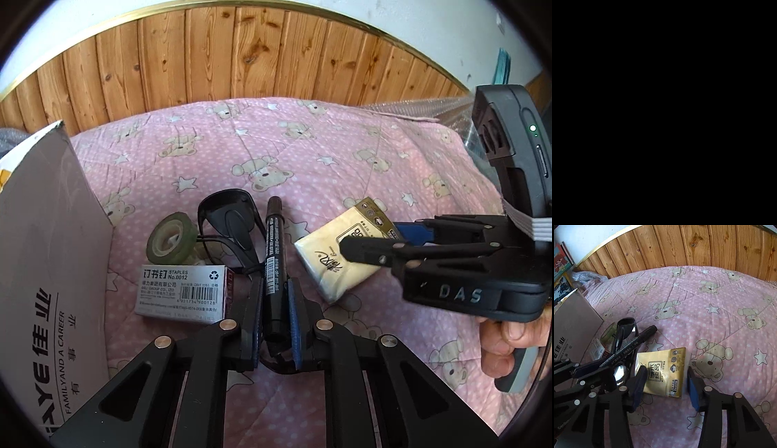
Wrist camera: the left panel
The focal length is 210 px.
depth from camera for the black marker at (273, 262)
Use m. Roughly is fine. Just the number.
0.13
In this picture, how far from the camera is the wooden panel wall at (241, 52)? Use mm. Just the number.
300
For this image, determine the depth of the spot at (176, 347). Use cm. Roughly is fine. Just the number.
7
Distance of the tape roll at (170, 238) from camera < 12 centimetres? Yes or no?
no
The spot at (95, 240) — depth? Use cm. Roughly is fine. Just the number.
13
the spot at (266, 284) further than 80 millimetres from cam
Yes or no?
yes
